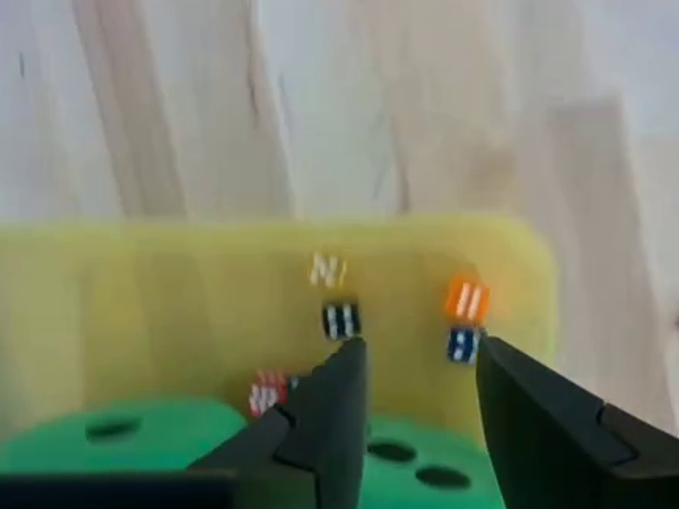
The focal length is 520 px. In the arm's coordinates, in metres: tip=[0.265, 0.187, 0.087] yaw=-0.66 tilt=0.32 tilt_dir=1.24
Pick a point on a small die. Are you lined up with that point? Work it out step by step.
Small die: at (462, 345)
Going straight down, the gripper lands at: (437, 311)
Gap right in the image ≈ 0.010 m
Gap up in the image ≈ -0.013 m
Image right, in the arm's axes = (cos(yaw), sin(yaw)) = (cos(-0.66), sin(-0.66)) = (0.790, -0.613)
Image up, in the arm's axes = (-sin(yaw), cos(yaw)) = (0.613, 0.790)
Move = gap right * image right + gap up * image up = 0.010 * (0.790, -0.613) + (-0.013) * (0.613, 0.790) = (0.000, -0.016) m
Goal = tip + move = (0.265, 0.187) + (0.000, -0.016) = (0.265, 0.171) m
Length of the move = sqrt(0.000^2 + (-0.016)^2) = 0.016 m
Lined up (within 0.02 m)? 0.016 < 0.02, so yes
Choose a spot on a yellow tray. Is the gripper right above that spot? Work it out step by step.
Yellow tray: at (66, 317)
Going straight down, the gripper lands at: (437, 311)
Gap right in the image ≈ -0.155 m
Gap up in the image ≈ -0.005 m
Image right, in the arm's axes = (cos(yaw), sin(yaw)) = (cos(-0.66), sin(-0.66)) = (0.790, -0.613)
Image up, in the arm's axes = (-sin(yaw), cos(yaw)) = (0.613, 0.790)
Move = gap right * image right + gap up * image up = -0.155 * (0.790, -0.613) + (-0.005) * (0.613, 0.790) = (-0.126, 0.091) m
Goal = tip + move = (0.265, 0.187) + (-0.126, 0.091) = (0.139, 0.278) m
Length of the move = sqrt((-0.126)^2 + 0.091^2) = 0.155 m
Lined up (within 0.02 m)? 0.155 >= 0.02, so no
